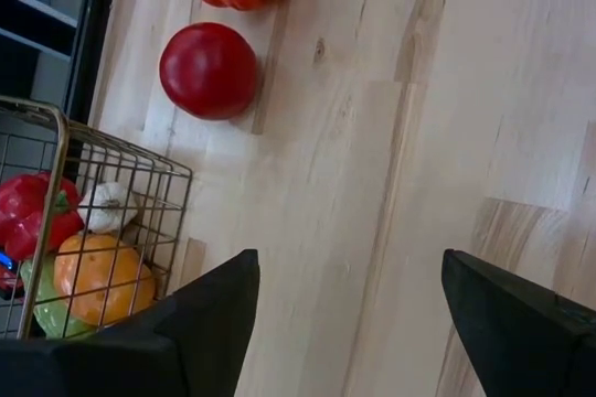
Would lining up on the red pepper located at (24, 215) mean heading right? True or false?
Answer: False.
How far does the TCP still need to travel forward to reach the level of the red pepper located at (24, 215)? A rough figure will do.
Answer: Approximately 0.18 m.
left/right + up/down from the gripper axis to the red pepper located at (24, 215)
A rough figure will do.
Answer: Left: 0.26 m, down: 0.06 m.
